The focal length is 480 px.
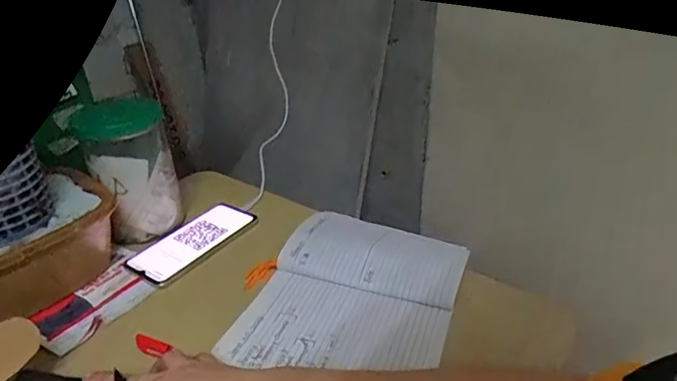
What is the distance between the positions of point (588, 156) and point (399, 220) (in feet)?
3.46

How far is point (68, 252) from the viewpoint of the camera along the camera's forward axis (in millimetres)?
509

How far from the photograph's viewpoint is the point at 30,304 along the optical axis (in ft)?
1.61

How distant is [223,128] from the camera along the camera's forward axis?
50.70 inches

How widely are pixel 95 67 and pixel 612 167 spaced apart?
1571mm

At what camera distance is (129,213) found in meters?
0.57

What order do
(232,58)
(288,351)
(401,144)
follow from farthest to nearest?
(232,58) → (401,144) → (288,351)

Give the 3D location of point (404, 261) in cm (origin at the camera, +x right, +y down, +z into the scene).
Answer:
(7.3, 7.9, 53.4)

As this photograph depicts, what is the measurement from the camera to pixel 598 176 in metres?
0.31

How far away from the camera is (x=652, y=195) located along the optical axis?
1.114 ft

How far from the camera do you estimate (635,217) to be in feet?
1.19

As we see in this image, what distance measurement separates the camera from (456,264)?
1.771ft

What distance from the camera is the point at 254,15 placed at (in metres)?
1.02

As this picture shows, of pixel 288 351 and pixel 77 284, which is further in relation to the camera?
pixel 77 284

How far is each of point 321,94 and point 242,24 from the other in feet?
0.78

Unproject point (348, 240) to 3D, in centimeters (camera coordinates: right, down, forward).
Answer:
(1.2, 5.9, 56.1)

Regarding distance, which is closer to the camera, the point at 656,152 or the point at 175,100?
the point at 656,152

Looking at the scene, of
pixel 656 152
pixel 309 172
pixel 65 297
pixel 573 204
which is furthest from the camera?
pixel 309 172

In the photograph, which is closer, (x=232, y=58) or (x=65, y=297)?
(x=65, y=297)

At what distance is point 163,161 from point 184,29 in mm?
999

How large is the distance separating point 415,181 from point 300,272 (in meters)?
0.67

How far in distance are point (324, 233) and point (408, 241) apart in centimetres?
10.2

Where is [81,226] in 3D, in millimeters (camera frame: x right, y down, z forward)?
(-266, 37, 498)
